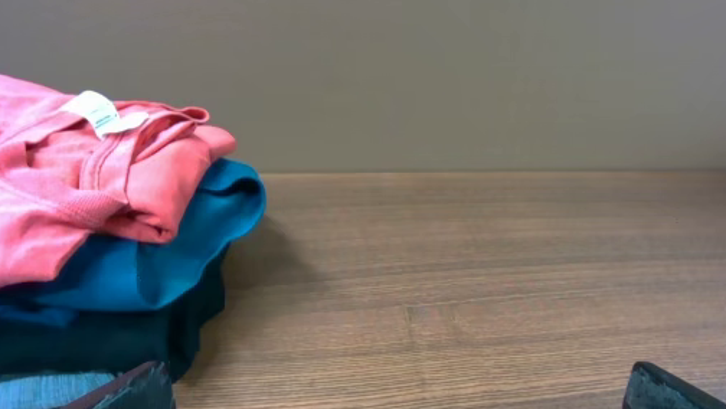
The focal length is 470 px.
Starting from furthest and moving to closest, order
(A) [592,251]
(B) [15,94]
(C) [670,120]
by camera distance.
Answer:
(C) [670,120], (A) [592,251], (B) [15,94]

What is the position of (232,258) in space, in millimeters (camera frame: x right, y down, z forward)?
(-120, 51, 446)

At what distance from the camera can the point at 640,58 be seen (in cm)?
59.0

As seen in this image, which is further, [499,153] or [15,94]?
[499,153]

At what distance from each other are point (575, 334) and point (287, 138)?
1.346 ft

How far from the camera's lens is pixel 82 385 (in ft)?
0.94

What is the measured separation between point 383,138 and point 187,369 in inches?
15.07

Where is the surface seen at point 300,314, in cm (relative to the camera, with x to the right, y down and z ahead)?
(-4.9, 8.9, 37.8)

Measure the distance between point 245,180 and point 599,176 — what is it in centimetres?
51.7

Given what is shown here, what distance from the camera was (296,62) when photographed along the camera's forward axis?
0.56m

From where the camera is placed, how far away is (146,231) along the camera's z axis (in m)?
0.30

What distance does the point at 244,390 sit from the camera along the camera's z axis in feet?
1.02

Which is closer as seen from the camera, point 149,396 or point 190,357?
point 149,396

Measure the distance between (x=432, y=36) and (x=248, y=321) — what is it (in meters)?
0.39

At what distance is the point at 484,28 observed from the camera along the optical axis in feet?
1.83

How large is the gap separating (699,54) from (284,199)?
22.78 inches

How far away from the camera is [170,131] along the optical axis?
35.5 cm

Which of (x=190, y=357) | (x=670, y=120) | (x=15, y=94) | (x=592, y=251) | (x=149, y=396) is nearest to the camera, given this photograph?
(x=149, y=396)

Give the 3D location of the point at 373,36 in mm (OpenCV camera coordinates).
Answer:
(14, -196, 554)

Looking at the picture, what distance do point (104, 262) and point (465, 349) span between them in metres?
0.25

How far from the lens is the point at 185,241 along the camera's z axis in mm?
321

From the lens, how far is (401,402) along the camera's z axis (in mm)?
301

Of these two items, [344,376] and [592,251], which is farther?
[592,251]
